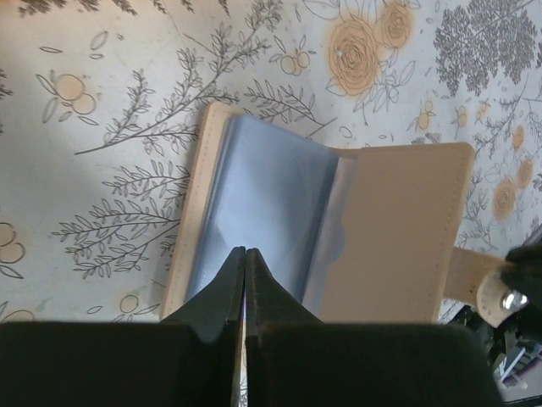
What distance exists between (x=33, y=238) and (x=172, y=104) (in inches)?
3.07

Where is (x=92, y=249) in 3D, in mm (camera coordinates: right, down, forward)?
(-74, 19, 147)

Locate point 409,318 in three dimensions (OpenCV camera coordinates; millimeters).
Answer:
(49, 41, 132)

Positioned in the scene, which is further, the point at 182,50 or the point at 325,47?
the point at 325,47

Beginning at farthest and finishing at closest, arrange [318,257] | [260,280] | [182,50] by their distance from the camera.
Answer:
[318,257]
[182,50]
[260,280]

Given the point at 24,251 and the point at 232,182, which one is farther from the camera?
the point at 232,182

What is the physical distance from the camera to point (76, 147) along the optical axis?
139mm

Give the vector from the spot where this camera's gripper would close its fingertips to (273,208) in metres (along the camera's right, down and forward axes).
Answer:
(0.011, -0.018, 0.032)

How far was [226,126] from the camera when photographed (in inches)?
6.64

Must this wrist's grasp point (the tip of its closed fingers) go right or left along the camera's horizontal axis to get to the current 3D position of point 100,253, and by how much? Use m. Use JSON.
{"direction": "left", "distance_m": 0.062}

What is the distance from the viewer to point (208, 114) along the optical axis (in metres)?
0.16

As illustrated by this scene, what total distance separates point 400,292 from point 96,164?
0.423 feet

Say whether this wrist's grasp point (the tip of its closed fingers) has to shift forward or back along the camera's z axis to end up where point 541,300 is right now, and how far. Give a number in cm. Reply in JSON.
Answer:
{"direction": "back", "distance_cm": 4.6}

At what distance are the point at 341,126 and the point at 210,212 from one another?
3.83 inches

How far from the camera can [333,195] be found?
0.19 meters

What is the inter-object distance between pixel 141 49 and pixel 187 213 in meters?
0.07

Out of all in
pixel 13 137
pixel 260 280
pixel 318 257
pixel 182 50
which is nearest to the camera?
pixel 260 280

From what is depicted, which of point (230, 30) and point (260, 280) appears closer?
point (260, 280)

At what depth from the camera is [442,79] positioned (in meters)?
0.26

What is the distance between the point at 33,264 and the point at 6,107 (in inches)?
2.33

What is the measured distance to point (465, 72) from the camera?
27.6 cm

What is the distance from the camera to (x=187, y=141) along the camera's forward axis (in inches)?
6.46

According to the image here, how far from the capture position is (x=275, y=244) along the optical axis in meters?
0.18

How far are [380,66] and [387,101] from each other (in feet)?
0.07

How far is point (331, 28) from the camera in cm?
20.1

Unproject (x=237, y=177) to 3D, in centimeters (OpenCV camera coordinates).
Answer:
(-1.6, -1.2, 17.1)

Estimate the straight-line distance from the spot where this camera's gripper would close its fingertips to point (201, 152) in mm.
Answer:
50
